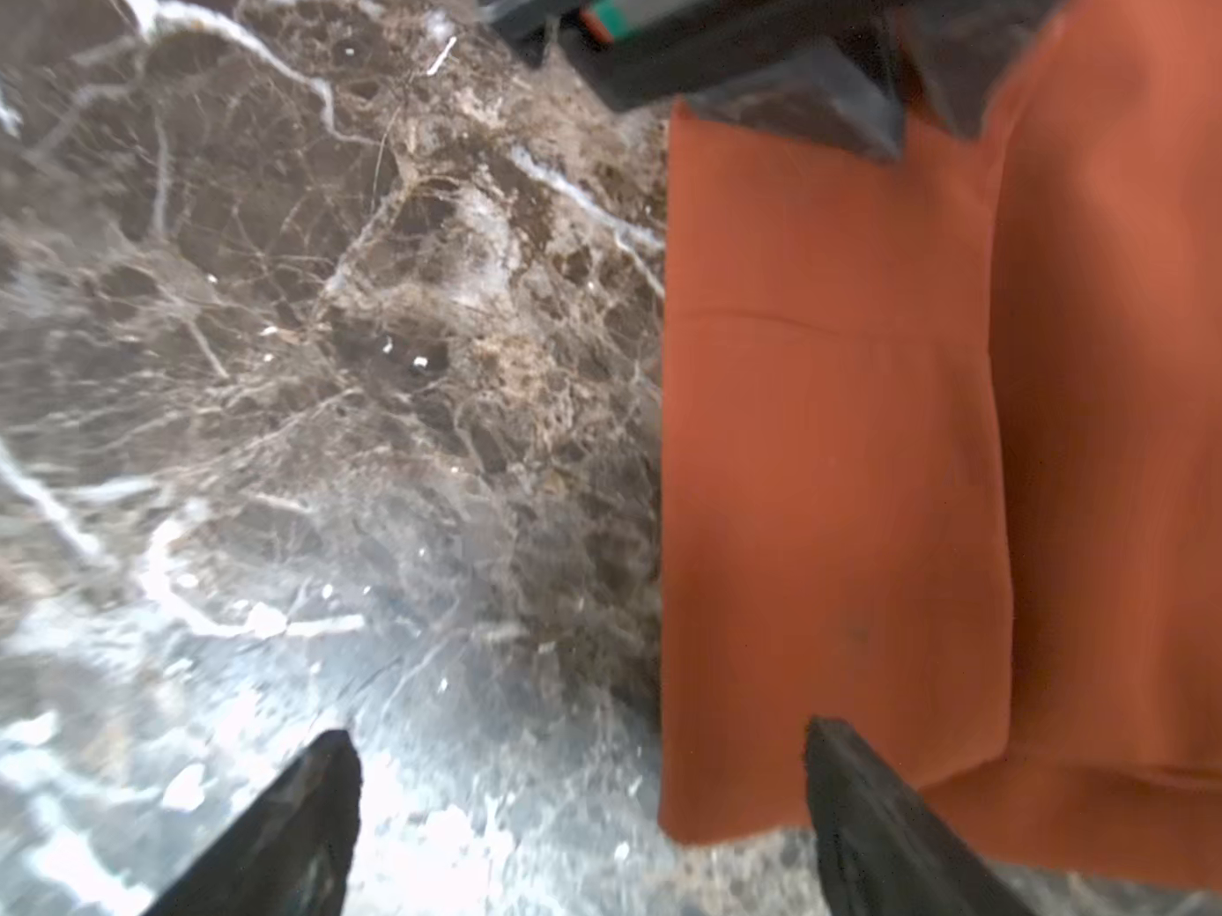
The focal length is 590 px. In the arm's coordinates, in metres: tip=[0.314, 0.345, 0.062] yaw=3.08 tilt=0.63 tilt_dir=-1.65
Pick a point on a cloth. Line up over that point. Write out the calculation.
Cloth: at (1047, 365)
Going straight down, the gripper lands at: (582, 680)
Error right in the picture ≈ 0.106 m
Error up in the picture ≈ 0.069 m
Picture right, in the arm's axes = (cos(yaw), sin(yaw)) = (cos(3.08), sin(3.08)) = (-0.998, 0.062)
Picture up, in the arm's axes = (-sin(yaw), cos(yaw)) = (-0.062, -0.998)
Move = error right × picture right + error up × picture up = 0.106 × (-0.998, 0.062) + 0.069 × (-0.062, -0.998) = (-0.110, -0.062) m
Target = tip + move = (0.314, 0.345) + (-0.110, -0.062) = (0.204, 0.283) m
Length of the move = √((-0.110)² + (-0.062)²) = 0.126 m
Lined up to begin with (within 0.02 m)? 0.126 ≥ 0.02, so no
